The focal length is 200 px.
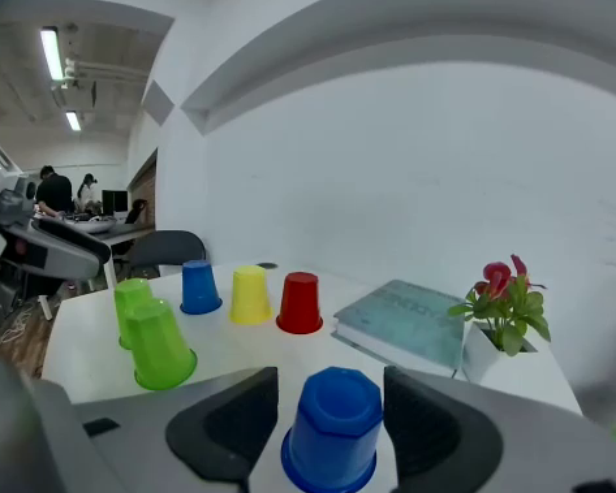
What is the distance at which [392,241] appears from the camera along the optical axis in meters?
0.433

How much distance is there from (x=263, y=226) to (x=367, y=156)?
43.5 cm

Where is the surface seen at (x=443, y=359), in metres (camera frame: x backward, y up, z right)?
(-0.164, -0.122, 0.148)

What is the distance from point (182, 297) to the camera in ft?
0.984

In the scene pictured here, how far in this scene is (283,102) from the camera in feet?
2.042

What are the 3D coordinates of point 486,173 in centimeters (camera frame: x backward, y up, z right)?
(-29.2, 15.6, 34.0)

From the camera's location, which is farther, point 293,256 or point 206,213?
point 206,213

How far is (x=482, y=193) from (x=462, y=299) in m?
0.220

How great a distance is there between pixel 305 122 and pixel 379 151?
10.57 inches

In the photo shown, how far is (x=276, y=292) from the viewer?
41.1 cm

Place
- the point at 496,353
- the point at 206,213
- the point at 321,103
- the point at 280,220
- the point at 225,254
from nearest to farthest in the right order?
1. the point at 496,353
2. the point at 321,103
3. the point at 280,220
4. the point at 225,254
5. the point at 206,213

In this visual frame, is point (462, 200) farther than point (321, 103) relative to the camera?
No

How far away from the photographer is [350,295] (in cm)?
40.8

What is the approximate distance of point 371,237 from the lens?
1.527 feet

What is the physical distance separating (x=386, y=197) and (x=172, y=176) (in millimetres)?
1120

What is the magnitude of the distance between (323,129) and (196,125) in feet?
2.992

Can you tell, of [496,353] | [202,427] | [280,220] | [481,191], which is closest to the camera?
[202,427]

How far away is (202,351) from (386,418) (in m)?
0.229

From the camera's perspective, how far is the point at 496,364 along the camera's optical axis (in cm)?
12.2

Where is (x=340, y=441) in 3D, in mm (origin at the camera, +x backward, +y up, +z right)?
(-59, -83, 12)

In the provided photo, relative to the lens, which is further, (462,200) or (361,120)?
(361,120)

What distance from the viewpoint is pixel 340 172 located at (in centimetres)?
50.7

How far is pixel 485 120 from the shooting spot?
0.277m
